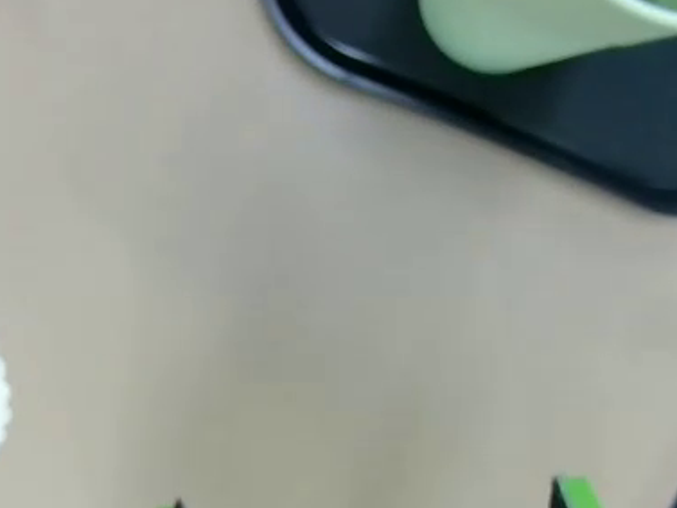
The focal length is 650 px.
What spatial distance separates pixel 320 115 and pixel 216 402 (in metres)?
0.139

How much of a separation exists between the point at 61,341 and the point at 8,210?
67mm

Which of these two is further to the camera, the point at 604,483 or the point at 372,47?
the point at 604,483

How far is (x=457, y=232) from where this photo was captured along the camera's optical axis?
0.294m

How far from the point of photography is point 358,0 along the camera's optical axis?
27.7 centimetres

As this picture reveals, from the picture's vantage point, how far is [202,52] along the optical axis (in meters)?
0.276

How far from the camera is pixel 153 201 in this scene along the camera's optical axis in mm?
283

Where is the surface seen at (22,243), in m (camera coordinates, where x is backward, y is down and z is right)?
(-0.280, -0.006, -0.146)

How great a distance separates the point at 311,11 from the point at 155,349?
0.167 metres

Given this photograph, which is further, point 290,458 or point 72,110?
point 290,458

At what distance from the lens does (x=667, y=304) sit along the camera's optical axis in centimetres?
30.5

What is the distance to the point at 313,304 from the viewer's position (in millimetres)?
293

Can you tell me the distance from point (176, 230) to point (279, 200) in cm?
4.7

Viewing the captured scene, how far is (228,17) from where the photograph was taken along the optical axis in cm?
27.5

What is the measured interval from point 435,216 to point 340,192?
0.044 m

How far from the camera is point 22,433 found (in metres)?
0.291

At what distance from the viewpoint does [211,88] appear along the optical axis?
0.913ft

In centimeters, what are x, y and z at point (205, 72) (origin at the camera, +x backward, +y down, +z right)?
(-27.7, -8.0, -5.8)

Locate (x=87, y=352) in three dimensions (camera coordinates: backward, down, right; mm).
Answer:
(-289, 46, -117)

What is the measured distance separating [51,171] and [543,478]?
11.14 inches
